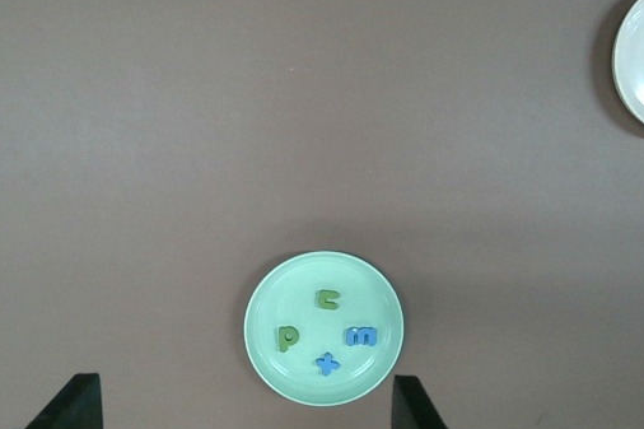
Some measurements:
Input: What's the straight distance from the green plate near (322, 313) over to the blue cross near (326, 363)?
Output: 6.4cm
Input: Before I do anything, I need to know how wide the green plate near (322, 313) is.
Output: 19.9cm
